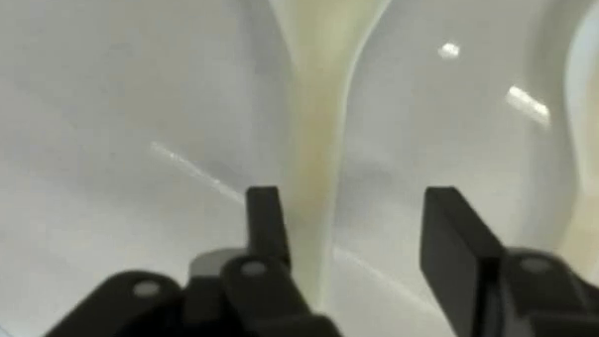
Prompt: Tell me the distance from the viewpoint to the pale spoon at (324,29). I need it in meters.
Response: 0.164

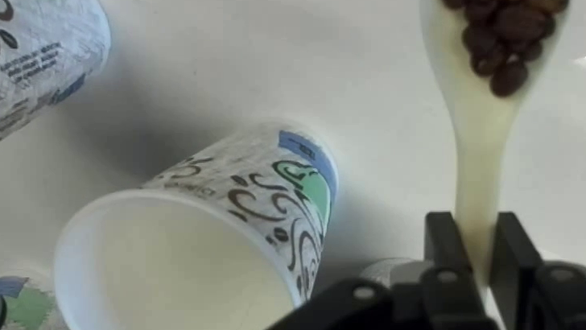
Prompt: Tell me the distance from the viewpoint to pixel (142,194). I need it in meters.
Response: 0.189

